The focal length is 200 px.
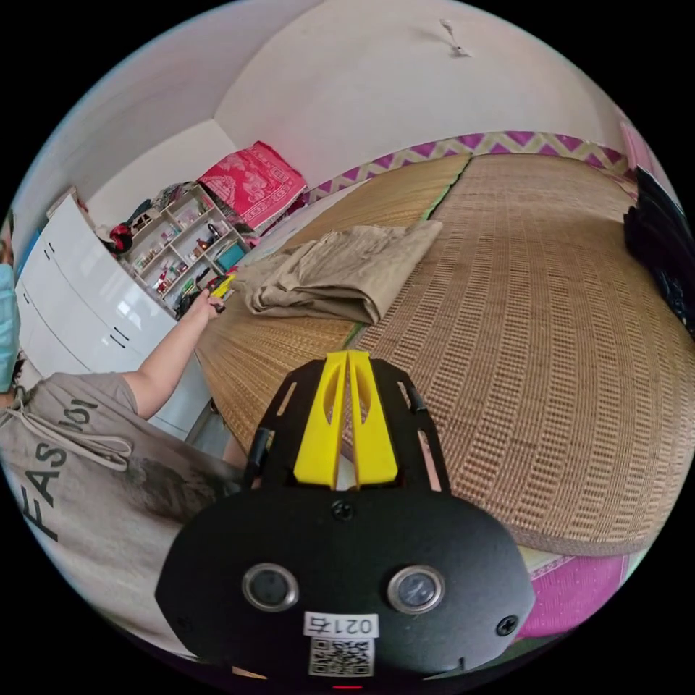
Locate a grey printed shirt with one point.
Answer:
(80, 500)

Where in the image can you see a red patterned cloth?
(253, 180)

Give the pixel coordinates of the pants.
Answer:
(341, 271)

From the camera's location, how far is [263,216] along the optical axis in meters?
2.43
